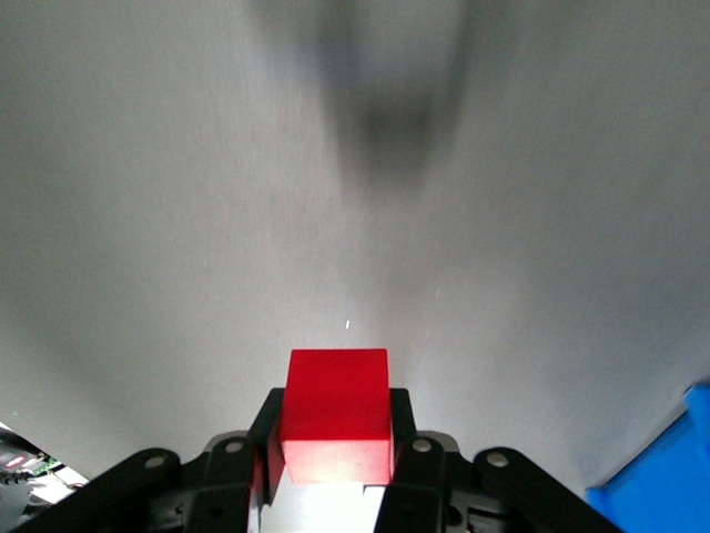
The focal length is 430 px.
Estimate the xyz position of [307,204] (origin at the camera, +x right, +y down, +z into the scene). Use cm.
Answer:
(-2.4, -3.1, 20.9)

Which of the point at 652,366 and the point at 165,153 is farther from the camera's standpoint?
the point at 652,366

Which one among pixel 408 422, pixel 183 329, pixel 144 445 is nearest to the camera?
pixel 408 422

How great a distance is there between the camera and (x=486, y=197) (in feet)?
0.675

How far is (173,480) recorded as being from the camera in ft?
0.358

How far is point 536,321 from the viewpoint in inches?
10.97

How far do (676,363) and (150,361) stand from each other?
0.389 meters

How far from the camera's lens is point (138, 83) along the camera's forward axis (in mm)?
166

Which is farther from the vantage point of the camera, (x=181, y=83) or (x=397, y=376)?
(x=397, y=376)

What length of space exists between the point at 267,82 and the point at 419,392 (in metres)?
0.266

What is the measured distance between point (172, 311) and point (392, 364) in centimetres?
15.6

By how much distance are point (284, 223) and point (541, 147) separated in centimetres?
12.5

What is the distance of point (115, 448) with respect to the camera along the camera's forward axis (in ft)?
1.417

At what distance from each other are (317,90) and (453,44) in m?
0.053

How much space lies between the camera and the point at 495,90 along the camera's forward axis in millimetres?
168

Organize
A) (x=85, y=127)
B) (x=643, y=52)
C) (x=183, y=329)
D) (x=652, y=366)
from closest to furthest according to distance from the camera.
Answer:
(x=643, y=52) < (x=85, y=127) < (x=183, y=329) < (x=652, y=366)

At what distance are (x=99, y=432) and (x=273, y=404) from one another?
356mm

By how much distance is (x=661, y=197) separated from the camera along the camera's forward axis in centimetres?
20.6

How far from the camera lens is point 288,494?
0.539 metres

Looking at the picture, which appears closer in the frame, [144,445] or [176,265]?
[176,265]

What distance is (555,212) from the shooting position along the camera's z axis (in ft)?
0.698

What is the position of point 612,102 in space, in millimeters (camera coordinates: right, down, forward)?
(103, -67, 171)

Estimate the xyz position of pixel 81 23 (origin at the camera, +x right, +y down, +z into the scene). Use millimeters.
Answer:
(-98, -86, 150)
